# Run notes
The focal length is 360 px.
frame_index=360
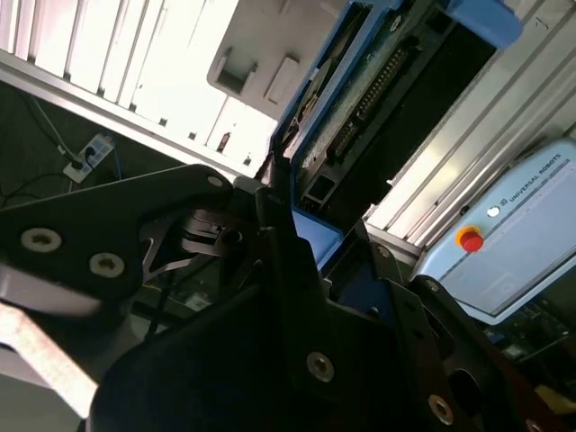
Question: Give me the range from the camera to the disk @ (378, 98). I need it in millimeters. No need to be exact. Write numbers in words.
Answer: one hundred twelve millimetres

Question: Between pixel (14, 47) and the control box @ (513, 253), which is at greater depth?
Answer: the control box @ (513, 253)

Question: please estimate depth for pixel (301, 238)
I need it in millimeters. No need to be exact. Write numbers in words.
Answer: ninety-eight millimetres

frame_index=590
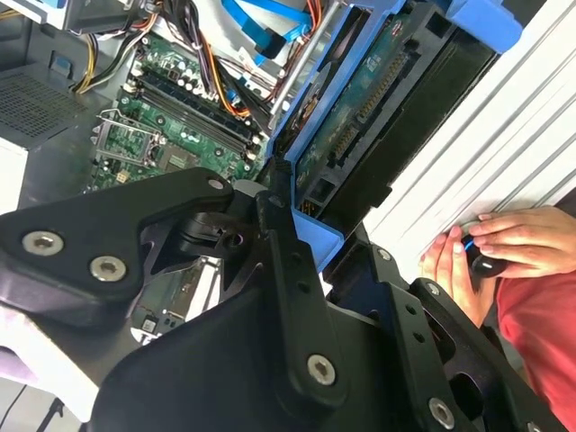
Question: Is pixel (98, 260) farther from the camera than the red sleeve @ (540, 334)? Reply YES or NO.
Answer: NO

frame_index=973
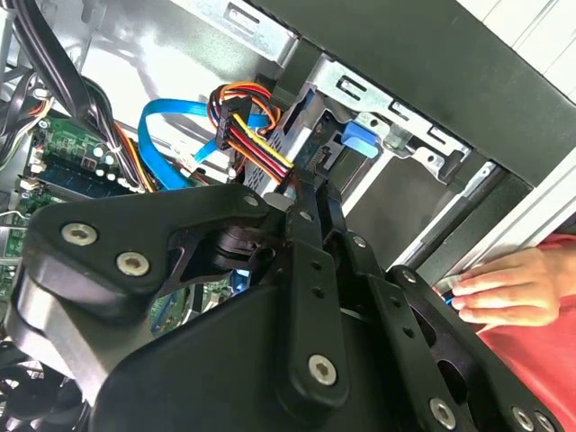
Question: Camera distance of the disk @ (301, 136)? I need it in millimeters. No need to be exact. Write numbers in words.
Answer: one hundred sixty-eight millimetres

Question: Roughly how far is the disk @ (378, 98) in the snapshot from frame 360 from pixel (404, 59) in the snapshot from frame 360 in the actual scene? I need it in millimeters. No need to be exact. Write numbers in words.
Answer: thirteen millimetres

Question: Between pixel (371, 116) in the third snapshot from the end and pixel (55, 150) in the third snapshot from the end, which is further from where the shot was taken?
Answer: pixel (55, 150) in the third snapshot from the end

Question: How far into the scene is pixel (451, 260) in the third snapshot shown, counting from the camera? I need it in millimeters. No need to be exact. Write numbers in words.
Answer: one hundred eighty-seven millimetres

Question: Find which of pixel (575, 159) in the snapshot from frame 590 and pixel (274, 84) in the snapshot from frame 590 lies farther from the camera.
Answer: pixel (575, 159) in the snapshot from frame 590

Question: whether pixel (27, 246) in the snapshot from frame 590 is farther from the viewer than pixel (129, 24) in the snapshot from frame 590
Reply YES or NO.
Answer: NO

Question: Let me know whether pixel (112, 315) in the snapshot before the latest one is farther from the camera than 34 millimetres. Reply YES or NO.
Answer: YES

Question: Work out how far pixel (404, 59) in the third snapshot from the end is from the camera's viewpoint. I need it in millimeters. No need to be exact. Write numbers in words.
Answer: one hundred six millimetres

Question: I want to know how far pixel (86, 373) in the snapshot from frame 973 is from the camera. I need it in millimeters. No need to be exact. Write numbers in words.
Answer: sixty-three millimetres

